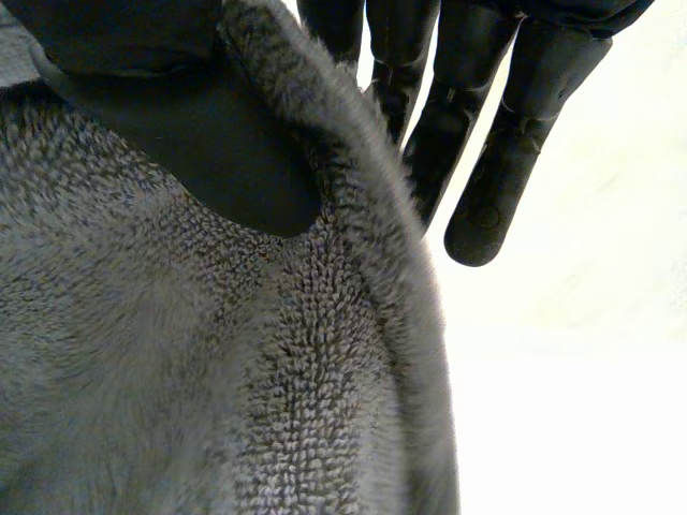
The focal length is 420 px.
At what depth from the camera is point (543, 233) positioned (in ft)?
2.04

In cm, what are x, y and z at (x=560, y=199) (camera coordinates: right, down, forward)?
(31.1, -7.8, 59.2)

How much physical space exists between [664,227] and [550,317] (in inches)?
7.81

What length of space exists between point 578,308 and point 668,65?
0.31 m

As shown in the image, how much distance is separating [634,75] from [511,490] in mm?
482

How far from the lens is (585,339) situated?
586 millimetres

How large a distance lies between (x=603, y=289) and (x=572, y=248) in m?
0.07

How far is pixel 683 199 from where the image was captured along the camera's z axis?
1.550ft

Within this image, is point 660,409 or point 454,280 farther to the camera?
point 454,280

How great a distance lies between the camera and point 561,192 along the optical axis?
1.934 feet

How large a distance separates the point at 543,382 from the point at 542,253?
20.5cm

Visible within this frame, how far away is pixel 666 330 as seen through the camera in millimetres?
503

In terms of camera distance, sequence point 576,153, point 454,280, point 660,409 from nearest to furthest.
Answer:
point 660,409 < point 576,153 < point 454,280

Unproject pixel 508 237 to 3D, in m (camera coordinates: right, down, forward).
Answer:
(0.269, -0.026, 0.673)

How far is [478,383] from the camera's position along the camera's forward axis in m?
0.55

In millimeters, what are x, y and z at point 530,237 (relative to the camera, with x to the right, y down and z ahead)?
(290, -25, 639)

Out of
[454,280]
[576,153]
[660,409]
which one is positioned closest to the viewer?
[660,409]

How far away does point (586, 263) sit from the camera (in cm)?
57.3

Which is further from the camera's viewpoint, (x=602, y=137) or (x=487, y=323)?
(x=487, y=323)

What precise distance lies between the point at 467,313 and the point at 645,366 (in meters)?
0.31

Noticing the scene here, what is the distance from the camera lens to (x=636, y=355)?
50.8 centimetres

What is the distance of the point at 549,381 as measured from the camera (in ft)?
1.66

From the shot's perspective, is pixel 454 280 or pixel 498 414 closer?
pixel 498 414
